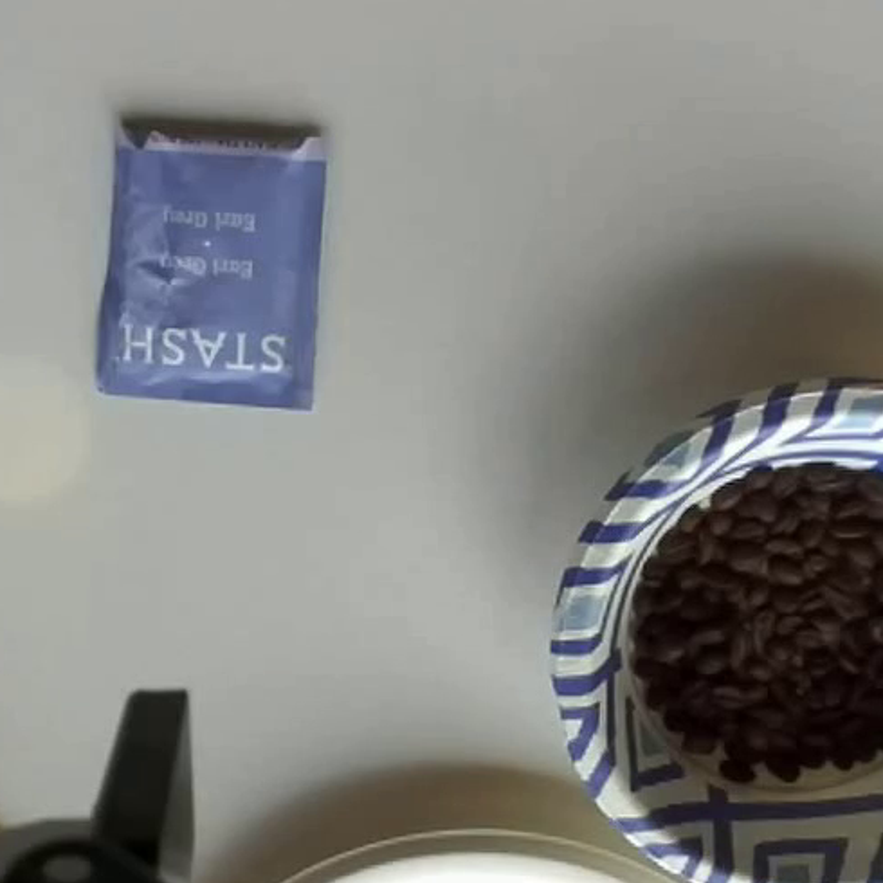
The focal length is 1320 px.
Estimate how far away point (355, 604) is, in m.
0.408
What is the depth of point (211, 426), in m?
0.400
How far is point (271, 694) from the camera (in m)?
0.417
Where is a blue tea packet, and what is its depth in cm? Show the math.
Location: (215, 265)
Endpoints: (203, 402), (221, 123)
Size in the image = √((221 − 203)² + (402 − 123)²) = 280 px
Actual size ≈ 8.0 cm
Distance = focal length × actual size / size in the image = 1320 × 8.0 / 280 = 37.7 cm
